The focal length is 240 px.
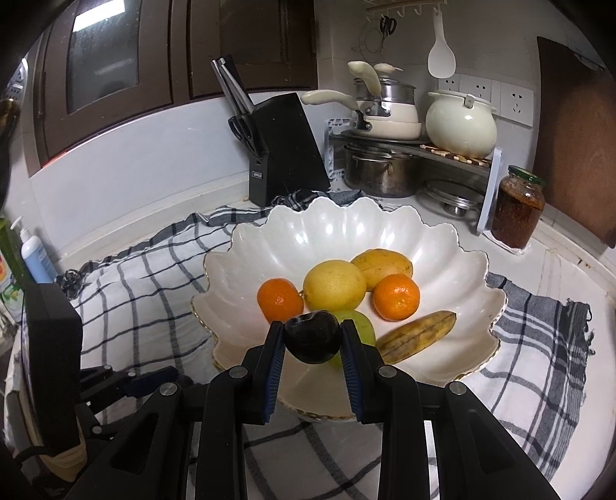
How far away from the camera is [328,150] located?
1.769 feet

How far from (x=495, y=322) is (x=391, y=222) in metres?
0.193

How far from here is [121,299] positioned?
269 millimetres

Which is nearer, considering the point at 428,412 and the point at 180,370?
the point at 428,412

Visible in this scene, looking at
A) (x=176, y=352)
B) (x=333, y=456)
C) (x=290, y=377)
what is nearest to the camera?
(x=333, y=456)

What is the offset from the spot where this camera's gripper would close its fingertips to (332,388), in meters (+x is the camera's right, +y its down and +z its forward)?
(0.015, 0.061, 0.039)

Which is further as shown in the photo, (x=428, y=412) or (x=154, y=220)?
(x=154, y=220)

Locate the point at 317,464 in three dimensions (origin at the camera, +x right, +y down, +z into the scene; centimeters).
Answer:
(0.5, 14.6, 12.7)

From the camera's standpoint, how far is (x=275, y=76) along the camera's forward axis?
1.560 ft

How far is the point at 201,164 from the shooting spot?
0.443m

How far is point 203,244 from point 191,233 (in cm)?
5.7

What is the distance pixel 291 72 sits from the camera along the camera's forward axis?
1.604 feet

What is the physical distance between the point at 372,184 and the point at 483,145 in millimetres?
264

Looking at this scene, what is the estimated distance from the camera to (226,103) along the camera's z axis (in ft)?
1.311

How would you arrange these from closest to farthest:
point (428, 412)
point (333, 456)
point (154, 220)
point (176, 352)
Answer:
point (428, 412) < point (333, 456) < point (176, 352) < point (154, 220)

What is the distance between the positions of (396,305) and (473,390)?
116 millimetres

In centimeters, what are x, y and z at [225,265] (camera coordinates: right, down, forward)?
(-8.9, 0.1, 23.3)

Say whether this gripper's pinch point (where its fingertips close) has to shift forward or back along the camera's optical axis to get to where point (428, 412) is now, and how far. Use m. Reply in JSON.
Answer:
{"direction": "back", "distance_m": 0.068}

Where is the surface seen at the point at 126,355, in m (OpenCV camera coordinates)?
(-0.213, 0.105, 0.196)

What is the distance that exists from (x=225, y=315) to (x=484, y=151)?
50.7cm

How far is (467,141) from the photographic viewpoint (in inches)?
13.04

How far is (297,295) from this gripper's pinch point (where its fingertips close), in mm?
80

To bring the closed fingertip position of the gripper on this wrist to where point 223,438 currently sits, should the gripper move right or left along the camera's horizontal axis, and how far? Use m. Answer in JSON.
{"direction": "left", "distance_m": 0.024}

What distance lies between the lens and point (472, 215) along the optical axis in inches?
17.28

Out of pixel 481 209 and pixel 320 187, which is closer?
pixel 481 209

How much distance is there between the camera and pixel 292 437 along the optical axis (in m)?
0.146

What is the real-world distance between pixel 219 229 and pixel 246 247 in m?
0.175
